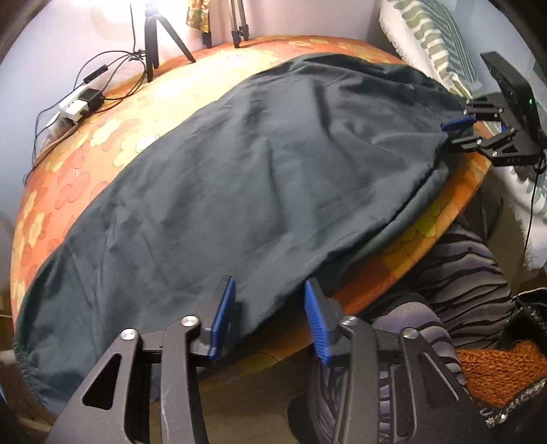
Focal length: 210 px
Q: Judge whether the surface at [250, 165] lies more than 0.36 meters away from the camera. (yes/no)
A: no
Q: What depth would a depth sensor at the camera report for the surface at [180, 236]? [meters]
A: 0.150 meters
Q: Compute the depth of the surface at [178, 145] in camera coordinates. [meters]
A: 0.192 meters
